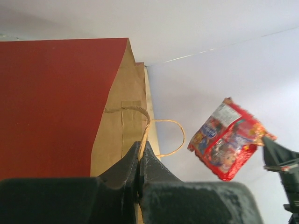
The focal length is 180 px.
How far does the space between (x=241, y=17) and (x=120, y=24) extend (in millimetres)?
344

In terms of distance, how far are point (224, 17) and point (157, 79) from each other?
1.644 ft

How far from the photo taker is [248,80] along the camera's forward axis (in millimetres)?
773

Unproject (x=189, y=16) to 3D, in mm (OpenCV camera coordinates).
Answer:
(94, -242, 447)

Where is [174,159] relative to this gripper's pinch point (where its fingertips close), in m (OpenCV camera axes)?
(0.127, 0.219, 0.811)

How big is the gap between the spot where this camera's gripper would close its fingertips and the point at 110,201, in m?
0.104

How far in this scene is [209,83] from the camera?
844 mm

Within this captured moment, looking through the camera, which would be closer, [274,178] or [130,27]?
[130,27]

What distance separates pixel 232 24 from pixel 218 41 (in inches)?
6.56

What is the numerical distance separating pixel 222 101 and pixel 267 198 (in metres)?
0.466

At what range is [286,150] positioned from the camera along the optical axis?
19.44 inches

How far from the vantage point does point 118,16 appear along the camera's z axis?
0.390 m

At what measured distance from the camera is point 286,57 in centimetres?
70.5

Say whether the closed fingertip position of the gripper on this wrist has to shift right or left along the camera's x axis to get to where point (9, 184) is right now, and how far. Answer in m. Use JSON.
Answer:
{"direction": "left", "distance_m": 0.018}

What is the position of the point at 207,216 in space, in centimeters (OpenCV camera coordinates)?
(0.9, 1.7, 2.9)

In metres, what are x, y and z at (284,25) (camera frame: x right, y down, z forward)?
(0.479, -0.318, 0.650)

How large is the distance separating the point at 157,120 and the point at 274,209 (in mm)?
651

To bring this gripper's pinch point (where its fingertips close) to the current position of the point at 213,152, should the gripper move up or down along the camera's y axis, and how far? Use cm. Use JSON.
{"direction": "down", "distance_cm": 8.6}

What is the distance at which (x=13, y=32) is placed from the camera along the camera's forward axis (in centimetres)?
37.4

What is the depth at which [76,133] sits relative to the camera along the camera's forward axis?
17.1cm

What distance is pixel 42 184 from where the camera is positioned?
32mm

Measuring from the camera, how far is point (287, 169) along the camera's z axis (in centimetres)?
45.9

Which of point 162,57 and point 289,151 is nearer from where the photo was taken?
point 289,151

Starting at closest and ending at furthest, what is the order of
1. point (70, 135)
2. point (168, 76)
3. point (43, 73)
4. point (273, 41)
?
point (70, 135)
point (43, 73)
point (273, 41)
point (168, 76)

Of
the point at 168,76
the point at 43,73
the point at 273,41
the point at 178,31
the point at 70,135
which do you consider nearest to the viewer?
the point at 70,135

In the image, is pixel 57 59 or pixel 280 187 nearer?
pixel 57 59

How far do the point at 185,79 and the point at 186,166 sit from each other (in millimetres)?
447
